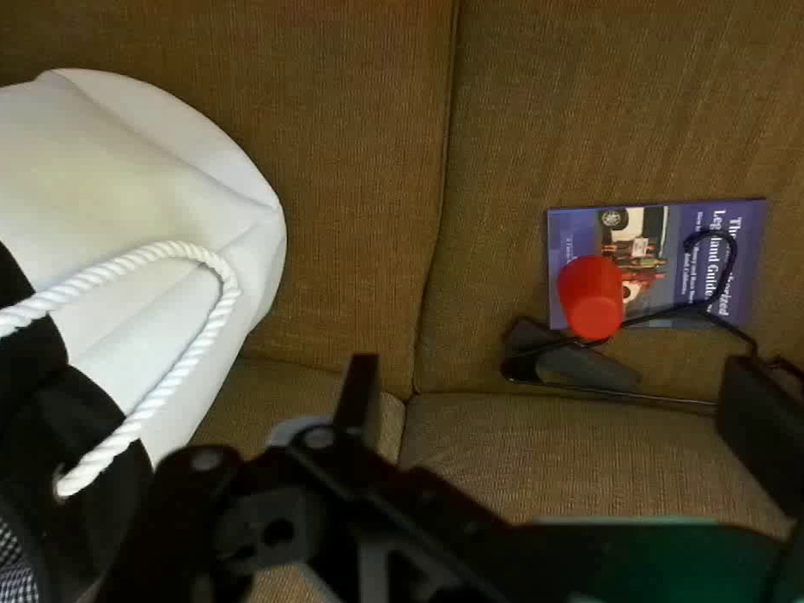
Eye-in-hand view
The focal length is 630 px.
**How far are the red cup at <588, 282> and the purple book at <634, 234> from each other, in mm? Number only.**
80

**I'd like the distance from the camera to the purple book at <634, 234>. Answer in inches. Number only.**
27.9

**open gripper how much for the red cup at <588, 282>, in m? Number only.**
0.070

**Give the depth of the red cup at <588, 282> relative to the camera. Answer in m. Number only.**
0.690

